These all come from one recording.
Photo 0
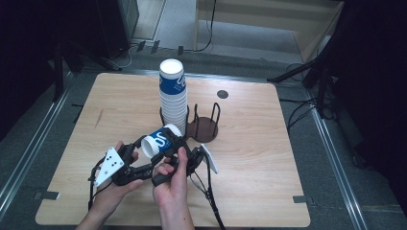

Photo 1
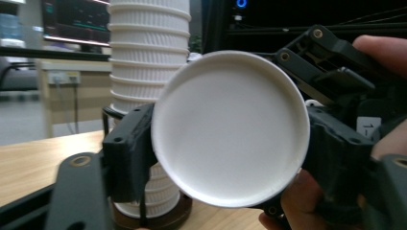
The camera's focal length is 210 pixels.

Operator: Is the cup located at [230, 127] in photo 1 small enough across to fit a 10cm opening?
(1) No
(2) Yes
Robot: 2
